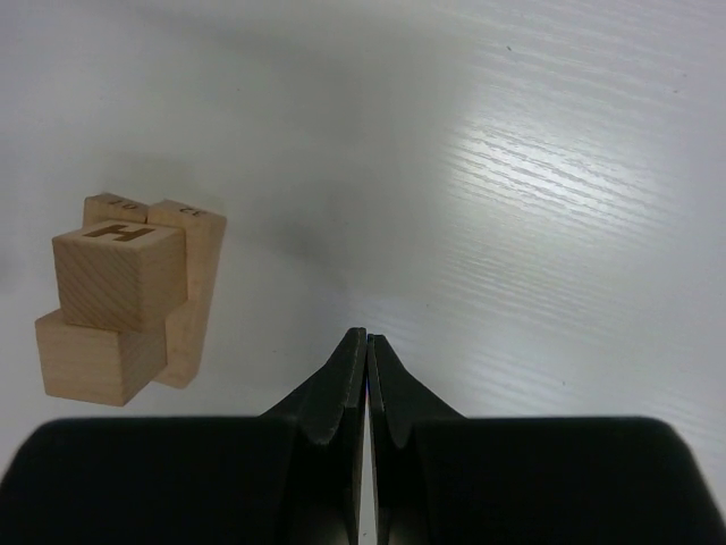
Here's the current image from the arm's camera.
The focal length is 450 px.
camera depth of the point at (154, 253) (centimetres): 14.6
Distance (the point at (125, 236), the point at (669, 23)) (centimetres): 19.1
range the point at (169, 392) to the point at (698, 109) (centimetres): 23.8
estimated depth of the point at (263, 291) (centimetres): 18.5
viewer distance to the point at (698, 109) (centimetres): 14.9
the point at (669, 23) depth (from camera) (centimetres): 14.3
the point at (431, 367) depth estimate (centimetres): 18.8
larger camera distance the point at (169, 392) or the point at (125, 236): point at (169, 392)
